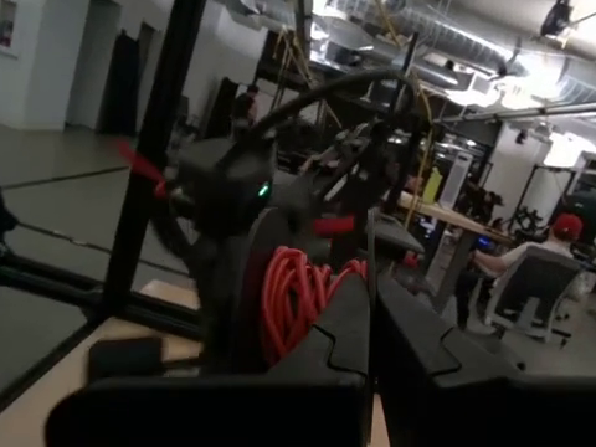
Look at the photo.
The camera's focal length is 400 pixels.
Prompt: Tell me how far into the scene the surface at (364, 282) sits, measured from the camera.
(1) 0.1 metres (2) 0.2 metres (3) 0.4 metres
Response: 1

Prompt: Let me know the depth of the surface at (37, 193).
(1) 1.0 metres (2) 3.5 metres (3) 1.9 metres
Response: 2

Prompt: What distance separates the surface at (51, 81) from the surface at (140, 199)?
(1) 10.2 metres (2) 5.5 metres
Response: 2

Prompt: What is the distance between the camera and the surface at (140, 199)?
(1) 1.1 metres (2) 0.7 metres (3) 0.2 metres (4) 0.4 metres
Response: 2

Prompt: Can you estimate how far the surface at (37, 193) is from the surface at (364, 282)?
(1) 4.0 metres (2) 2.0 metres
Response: 1

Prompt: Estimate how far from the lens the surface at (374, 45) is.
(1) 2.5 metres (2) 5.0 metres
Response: 2

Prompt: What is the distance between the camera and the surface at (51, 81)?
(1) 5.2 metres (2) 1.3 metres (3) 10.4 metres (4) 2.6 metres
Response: 1

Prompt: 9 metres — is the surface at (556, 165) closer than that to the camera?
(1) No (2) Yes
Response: 2

